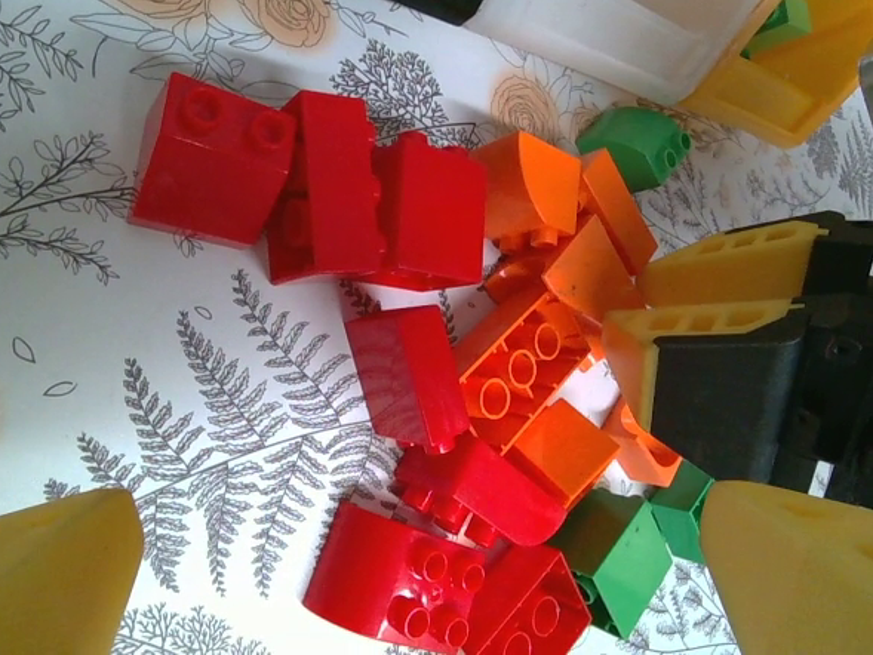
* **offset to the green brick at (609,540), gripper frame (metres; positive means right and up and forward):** (0.070, -0.097, 0.080)
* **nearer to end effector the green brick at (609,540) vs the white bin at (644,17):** green brick
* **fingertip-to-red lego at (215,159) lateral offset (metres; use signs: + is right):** -0.049
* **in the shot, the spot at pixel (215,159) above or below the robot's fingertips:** above
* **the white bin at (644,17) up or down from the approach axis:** up
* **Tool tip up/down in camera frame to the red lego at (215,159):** up
